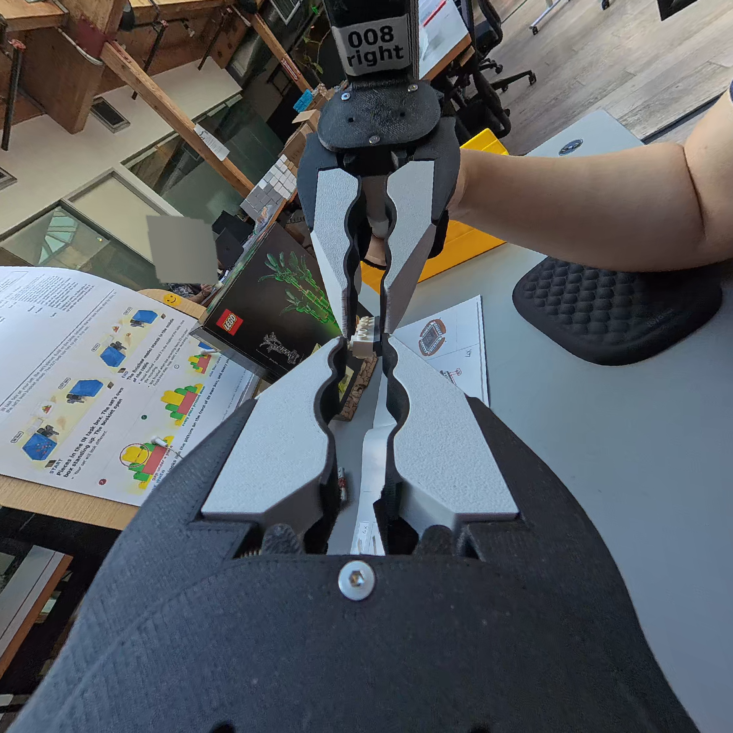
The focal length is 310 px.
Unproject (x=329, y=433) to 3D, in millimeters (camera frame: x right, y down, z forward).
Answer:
(-10, 18, 84)

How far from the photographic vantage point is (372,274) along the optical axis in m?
0.594

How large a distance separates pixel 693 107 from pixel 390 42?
207.6 cm

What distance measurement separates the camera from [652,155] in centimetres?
25.2

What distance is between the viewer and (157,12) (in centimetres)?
418.9

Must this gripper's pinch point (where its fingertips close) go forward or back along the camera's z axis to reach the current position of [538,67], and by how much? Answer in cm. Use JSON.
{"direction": "forward", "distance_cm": 247.7}

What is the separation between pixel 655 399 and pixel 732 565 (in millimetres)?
121

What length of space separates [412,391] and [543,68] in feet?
12.394

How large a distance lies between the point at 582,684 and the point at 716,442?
0.295 m

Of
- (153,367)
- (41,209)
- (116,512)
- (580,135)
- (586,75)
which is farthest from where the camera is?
(41,209)

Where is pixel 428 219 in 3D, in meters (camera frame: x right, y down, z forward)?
(0.032, -0.075, 0.158)

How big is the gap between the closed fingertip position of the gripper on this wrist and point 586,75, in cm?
310.1

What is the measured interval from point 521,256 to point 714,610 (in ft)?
1.359

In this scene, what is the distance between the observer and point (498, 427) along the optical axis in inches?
3.32

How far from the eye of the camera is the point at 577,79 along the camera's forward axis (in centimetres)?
210.5

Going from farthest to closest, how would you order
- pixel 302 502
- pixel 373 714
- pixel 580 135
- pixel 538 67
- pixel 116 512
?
pixel 538 67, pixel 580 135, pixel 116 512, pixel 302 502, pixel 373 714

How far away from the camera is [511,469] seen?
0.073 metres

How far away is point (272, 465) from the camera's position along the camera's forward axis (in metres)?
0.074

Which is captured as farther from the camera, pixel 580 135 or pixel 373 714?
pixel 580 135

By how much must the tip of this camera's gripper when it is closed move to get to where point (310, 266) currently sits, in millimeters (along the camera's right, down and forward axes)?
(-86, -139, 320)

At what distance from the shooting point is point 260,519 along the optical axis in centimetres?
6.3

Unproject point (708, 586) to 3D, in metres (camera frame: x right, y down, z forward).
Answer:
(0.215, 0.139, 0.193)

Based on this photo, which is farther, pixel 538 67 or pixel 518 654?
pixel 538 67

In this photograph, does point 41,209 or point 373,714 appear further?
point 41,209

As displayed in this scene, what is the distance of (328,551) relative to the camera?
0.395 metres

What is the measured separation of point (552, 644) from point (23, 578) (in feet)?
6.970

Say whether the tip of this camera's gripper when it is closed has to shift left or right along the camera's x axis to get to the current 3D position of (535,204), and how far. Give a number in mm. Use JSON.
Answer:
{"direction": "right", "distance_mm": 146}
